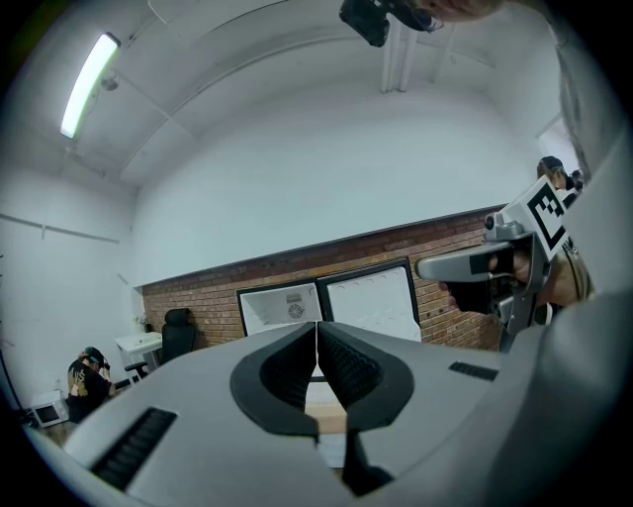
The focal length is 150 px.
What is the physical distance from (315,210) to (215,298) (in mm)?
1135

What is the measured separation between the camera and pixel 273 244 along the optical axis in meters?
0.948

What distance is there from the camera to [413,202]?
83.5 cm

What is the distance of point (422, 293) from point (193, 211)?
76.94 inches

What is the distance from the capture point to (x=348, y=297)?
1.779ft

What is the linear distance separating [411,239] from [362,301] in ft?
2.240

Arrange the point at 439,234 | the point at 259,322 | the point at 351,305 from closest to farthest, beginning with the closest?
the point at 351,305, the point at 259,322, the point at 439,234

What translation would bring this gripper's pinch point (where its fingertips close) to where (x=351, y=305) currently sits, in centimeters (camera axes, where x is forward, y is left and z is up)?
(43.0, -12.2, -14.9)

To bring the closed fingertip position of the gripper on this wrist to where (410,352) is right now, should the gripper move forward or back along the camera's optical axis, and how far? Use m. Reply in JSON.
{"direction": "back", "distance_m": 0.056}

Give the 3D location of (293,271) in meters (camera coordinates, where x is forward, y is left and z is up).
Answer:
(1.045, 0.170, -0.140)

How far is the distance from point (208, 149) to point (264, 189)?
1.017 metres

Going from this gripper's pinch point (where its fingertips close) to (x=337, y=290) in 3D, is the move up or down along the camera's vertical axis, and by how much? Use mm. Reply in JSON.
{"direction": "down", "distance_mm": 89}

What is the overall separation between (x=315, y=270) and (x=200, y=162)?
160.2 centimetres

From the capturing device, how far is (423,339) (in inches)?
31.69

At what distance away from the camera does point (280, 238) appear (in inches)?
37.17

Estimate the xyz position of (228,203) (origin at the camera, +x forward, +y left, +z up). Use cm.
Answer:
(104.4, 69.2, 38.2)

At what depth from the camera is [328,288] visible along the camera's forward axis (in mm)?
532

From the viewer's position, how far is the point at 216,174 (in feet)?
3.637

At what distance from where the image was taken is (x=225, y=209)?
1045 millimetres

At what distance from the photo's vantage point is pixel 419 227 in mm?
935

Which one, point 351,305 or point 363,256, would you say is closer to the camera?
point 351,305

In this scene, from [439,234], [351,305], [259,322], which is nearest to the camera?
[351,305]

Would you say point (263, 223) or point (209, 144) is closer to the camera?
point (263, 223)

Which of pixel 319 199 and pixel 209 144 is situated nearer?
pixel 319 199

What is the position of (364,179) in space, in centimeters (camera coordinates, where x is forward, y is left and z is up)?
(89.6, -30.8, 47.4)

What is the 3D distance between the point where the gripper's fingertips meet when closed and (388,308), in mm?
546

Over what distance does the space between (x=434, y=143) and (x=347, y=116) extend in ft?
2.398
